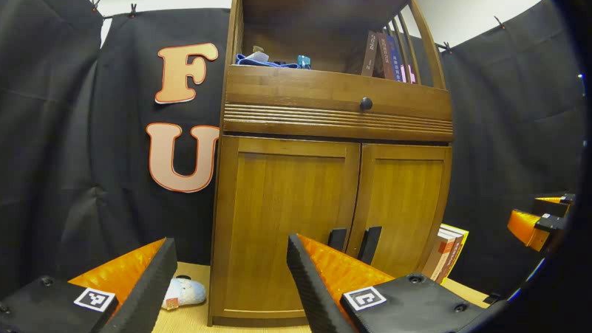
Measure the spot at pixel (299, 137) to the spot at pixel (283, 265), straight line. Report lengths in centimetres. Round it. Answer in JSON. -> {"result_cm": 30}
Quick one: depth of the spot at pixel (119, 83) in centimetres? Round it. Answer in JSON. -> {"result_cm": 80}
Checking: how far is the spot at pixel (338, 277) from my camera right now in centimetres? Round it. Answer in JSON. -> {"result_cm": 11}
What distance is the spot at pixel (230, 50) from the camera at in centimetres? Round it. Answer in JSON. -> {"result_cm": 43}
